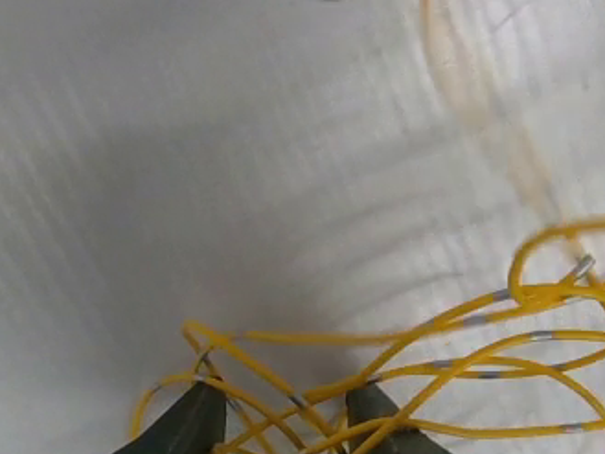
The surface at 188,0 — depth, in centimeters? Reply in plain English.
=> The z-distance from the camera to the surface at 188,0 is 13.0 cm.
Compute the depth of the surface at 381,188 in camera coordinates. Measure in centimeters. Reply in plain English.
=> The range from the camera to the surface at 381,188 is 13.7 cm.
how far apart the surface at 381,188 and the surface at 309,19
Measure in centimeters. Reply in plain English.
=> The Euclidean distance from the surface at 381,188 to the surface at 309,19 measures 3.3 cm.
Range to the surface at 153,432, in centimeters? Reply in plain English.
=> The estimated depth of the surface at 153,432 from the camera is 10.8 cm.
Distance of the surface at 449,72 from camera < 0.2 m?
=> yes
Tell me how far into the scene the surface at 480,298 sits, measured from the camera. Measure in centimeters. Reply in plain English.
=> The surface at 480,298 appears at a camera distance of 14.2 cm.
